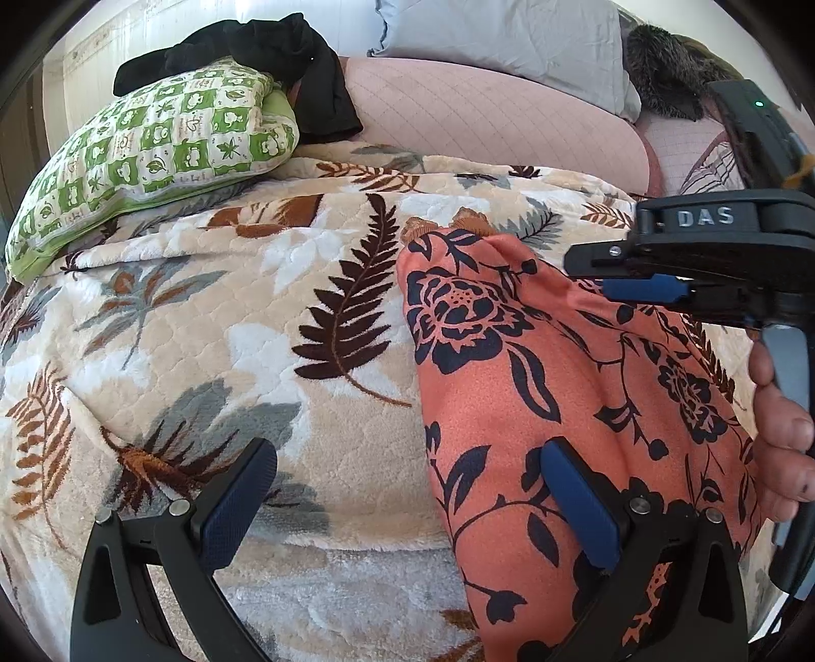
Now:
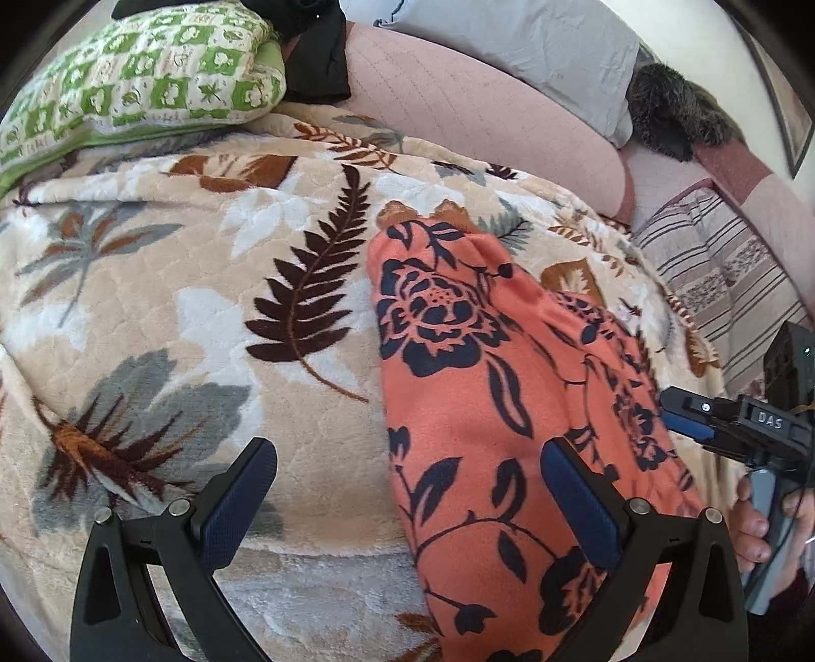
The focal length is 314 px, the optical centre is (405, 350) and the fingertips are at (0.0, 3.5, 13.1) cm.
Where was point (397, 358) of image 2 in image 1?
[429, 361]
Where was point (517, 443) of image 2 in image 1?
[544, 428]
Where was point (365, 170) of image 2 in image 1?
[390, 195]
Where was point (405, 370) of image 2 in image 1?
[435, 370]
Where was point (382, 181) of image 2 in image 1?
[407, 202]
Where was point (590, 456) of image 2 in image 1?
[632, 434]
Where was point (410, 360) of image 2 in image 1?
[438, 360]
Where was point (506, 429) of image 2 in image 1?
[532, 415]
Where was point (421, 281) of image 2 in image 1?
[442, 286]
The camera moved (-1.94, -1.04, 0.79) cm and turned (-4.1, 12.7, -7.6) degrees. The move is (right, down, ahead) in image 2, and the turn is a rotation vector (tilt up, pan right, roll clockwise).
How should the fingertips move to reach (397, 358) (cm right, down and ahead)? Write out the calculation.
Same point in image 1: (429, 361)
Lens distortion: small
Without the rotation = (429, 361) rotated by (4.1, -12.7, 7.6) degrees = (359, 337)
Parallax in x = 359 - 397 = -38 px
Pixels from centre = 359 - 405 = -46 px
Depth = (focal length · move right - pixels from centre · move ahead) / parallax = (314 · (-1.94) - (-46) · 0.79) / (-38) = (-609.16 - (-36.34)) / (-38) = -572.82 / (-38) = 15.1 cm
Right of the camera = (x - centre x) · depth / focal length = (397 - 405) · 15.1 / 314 = -0.4 cm
Down from the camera = (y - centre y) · depth / focal length = (358 - 350) · 15.1 / 314 = 0.4 cm
From the fingertips = (right, down, depth) - fingertips = (-0.4, 0.4, 15.1) - (0.0, 3.5, 13.1) = (-0.4, -3.1, 2.0) cm
Would closing now pinch that exact spot? no
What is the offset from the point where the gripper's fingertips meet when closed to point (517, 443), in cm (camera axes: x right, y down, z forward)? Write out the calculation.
Same point in image 1: (544, 428)
Lens distortion: small
Without the rotation = (544, 428) rotated by (4.1, -12.7, 7.6) degrees = (457, 412)
Parallax in x = 457 - 517 = -60 px
Pixels from centre = 457 - 405 = 52 px
Depth = (focal length · move right - pixels from centre · move ahead) / parallax = (314 · (-1.94) - 52 · 0.79) / (-60) = (-609.16 - 41.08) / (-60) = -650.24 / (-60) = 10.8 cm
Right of the camera ≈ 4.2 cm
Down from the camera ≈ 3.5 cm
From the fingertips = (right, down, depth) - fingertips = (4.2, 3.5, 10.8) - (0.0, 3.5, 13.1) = (4.2, 0.0, -2.3) cm
Would closing now pinch that exact spot? maybe
